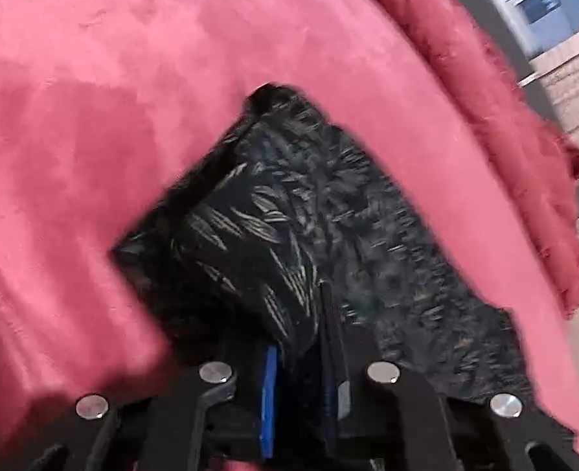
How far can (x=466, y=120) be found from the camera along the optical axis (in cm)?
111.2

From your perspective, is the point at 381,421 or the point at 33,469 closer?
the point at 33,469

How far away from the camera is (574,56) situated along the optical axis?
5.321 feet

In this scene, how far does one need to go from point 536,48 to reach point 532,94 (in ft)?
1.027

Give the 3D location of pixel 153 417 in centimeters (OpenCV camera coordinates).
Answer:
(-2.5, 3.4, 6.6)

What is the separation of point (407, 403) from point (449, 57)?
1.183m

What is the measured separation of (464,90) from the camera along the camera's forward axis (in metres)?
1.066

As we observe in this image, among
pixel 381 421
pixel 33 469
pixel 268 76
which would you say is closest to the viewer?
pixel 33 469

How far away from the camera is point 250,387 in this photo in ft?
0.257

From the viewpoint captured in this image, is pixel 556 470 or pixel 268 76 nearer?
pixel 556 470

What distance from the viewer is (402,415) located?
0.066 m

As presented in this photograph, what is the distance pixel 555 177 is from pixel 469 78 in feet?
3.041

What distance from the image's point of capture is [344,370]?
0.083 metres

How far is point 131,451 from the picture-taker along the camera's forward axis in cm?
6.4

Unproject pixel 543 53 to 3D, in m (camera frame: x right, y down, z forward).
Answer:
(1.402, -0.964, 1.710)

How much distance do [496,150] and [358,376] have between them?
50.91 inches

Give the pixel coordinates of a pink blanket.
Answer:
[0, 127]

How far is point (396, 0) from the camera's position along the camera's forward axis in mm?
965
